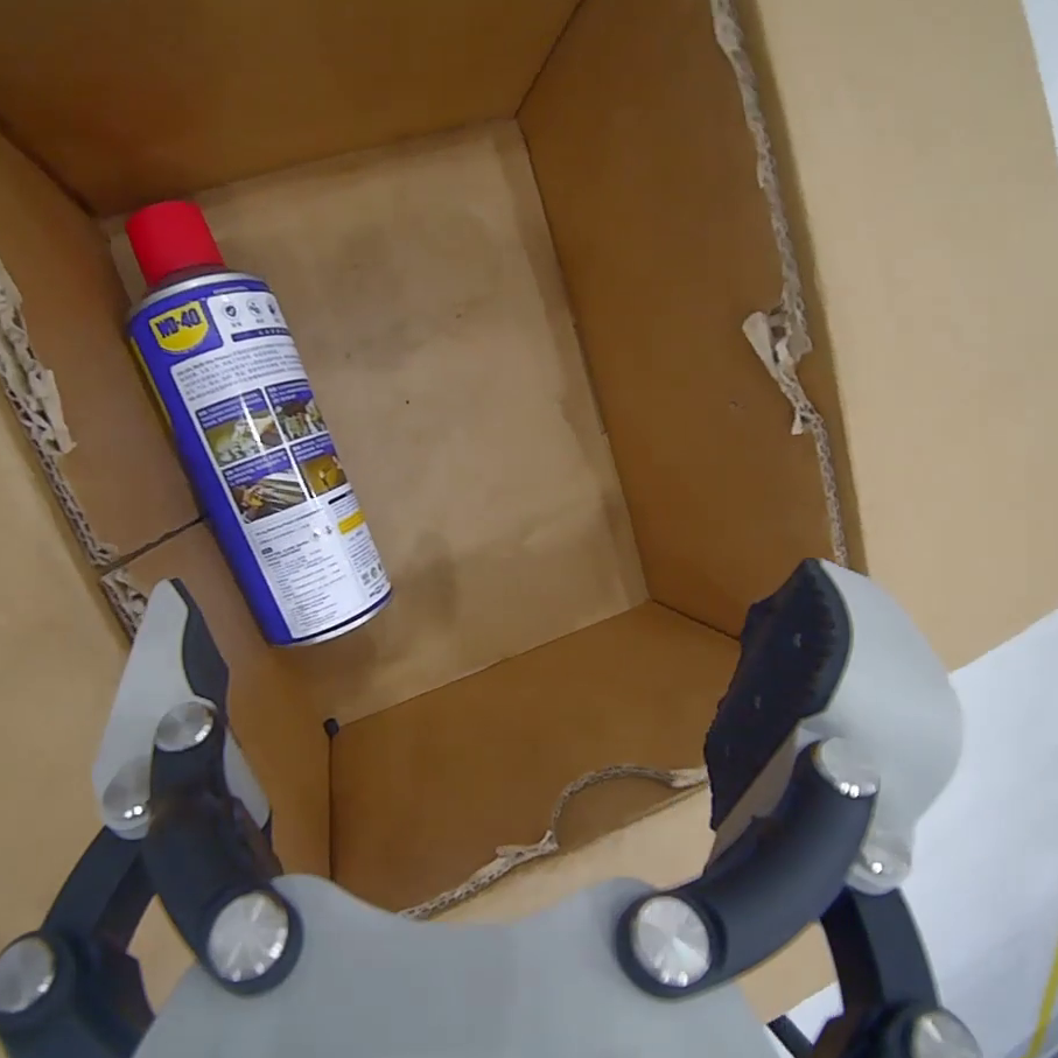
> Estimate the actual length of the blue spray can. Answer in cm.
Taking its longest dimension, the blue spray can measures about 19.3 centimeters.
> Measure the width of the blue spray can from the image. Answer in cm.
From the image, the width of the blue spray can is estimated at 6.1 centimeters.
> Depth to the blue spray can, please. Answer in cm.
From the look of it, the blue spray can is 22.7 centimeters from the camera.
